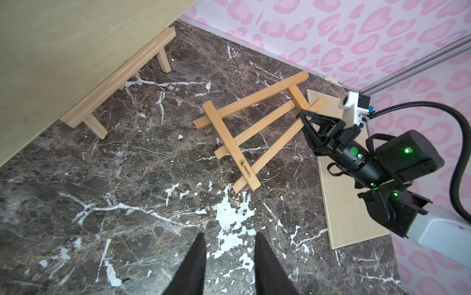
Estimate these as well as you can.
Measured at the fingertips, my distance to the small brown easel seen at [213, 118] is 250 mm.
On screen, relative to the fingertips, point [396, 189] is higher.
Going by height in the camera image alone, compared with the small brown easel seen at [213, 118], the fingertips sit lower.
